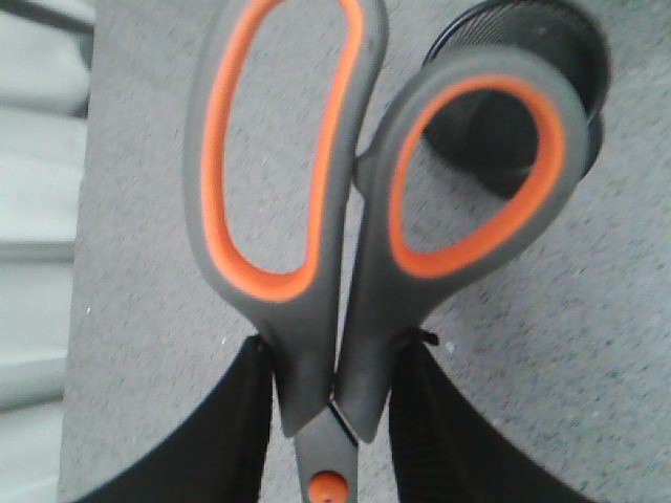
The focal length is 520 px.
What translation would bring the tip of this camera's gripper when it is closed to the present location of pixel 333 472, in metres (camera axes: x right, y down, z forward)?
(0.000, 0.024, 0.006)

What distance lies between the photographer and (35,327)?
481 millimetres

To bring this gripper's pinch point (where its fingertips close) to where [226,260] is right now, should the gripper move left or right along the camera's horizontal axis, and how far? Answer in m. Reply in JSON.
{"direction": "left", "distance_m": 0.022}

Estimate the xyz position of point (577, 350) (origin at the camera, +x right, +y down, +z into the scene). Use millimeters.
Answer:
(142, 71, 308)

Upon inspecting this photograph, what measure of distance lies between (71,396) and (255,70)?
13.76 inches

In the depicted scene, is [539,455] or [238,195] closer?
[539,455]

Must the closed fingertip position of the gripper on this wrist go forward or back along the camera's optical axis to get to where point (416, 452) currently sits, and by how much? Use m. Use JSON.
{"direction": "back", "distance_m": 0.030}

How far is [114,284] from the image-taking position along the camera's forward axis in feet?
1.60

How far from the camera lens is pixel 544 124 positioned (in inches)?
3.92

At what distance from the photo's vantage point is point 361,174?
10.5 cm

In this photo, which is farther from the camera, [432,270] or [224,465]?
[432,270]

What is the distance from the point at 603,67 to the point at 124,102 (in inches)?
17.00

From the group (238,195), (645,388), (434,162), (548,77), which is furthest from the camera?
(238,195)

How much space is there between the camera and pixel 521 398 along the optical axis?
31.8cm

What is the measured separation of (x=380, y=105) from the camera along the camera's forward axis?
1.273 ft

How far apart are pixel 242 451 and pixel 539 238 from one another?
0.29 meters

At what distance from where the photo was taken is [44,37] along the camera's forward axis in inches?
21.47

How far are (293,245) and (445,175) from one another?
0.427 feet

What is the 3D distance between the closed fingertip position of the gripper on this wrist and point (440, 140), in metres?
0.19

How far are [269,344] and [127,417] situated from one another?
41.4 cm

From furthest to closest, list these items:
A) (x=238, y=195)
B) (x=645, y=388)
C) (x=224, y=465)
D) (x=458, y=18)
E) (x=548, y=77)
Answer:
(x=238, y=195) → (x=645, y=388) → (x=458, y=18) → (x=548, y=77) → (x=224, y=465)

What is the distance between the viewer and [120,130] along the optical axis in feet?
1.68

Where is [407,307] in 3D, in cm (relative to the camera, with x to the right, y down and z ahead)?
(1.5, 1.6, 10.8)

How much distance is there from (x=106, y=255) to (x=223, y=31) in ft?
1.49

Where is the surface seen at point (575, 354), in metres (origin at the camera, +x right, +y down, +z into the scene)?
(0.141, 0.073, 0.308)

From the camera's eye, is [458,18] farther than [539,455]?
No

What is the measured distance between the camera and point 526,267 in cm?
32.6
